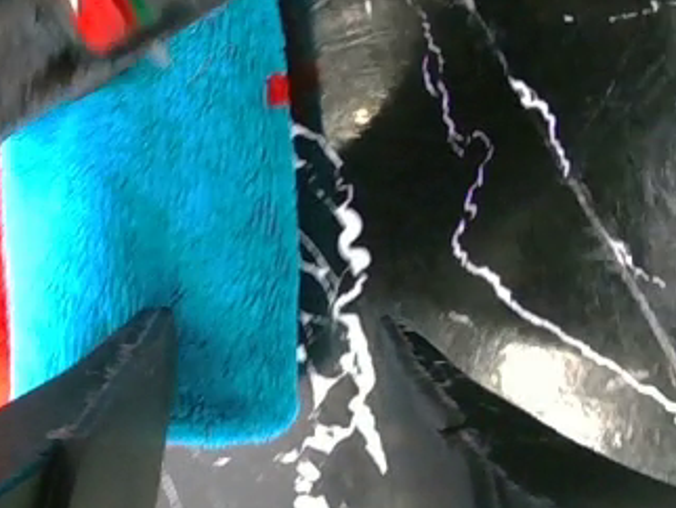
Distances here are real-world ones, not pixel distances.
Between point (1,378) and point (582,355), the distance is 121 mm.
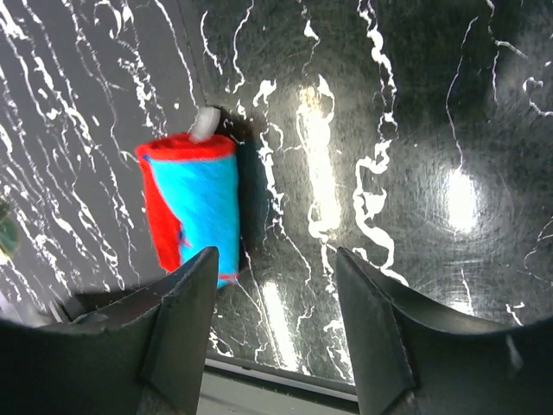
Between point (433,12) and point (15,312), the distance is 824 mm.
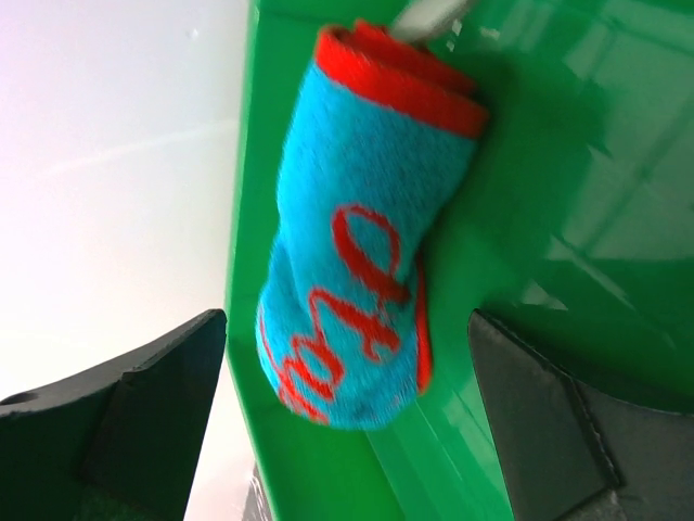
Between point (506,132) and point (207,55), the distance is 136 mm.
